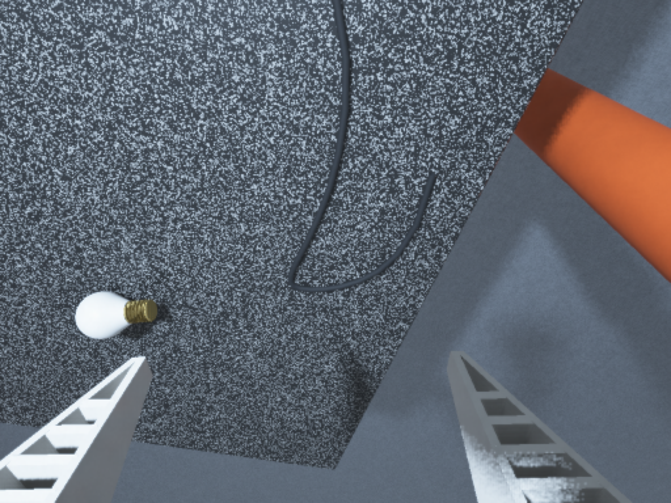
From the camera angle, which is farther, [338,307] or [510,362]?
[510,362]

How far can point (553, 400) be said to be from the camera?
6.141ft

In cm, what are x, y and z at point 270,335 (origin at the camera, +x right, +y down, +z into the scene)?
(-5.4, 7.1, 34.2)

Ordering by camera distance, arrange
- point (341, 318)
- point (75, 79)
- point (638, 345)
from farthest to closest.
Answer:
1. point (638, 345)
2. point (341, 318)
3. point (75, 79)

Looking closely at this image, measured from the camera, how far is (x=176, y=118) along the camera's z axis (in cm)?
23.7

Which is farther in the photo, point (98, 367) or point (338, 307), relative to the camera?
point (98, 367)

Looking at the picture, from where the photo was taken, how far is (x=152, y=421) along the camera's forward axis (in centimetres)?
41.5

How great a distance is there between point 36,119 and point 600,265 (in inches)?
63.94

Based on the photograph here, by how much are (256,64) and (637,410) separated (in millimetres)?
2394

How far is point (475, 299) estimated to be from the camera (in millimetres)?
1518

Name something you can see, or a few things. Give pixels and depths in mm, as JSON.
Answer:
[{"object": "bulb", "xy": [112, 313], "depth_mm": 292}]

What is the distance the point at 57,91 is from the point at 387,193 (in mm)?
200

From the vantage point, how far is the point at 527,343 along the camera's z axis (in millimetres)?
1656

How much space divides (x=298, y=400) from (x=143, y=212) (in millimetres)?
227

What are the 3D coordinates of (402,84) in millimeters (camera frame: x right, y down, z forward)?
(37, -93, 226)

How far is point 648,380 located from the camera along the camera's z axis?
70.35 inches

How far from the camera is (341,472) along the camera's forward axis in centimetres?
226.0

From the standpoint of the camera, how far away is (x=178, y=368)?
367 mm
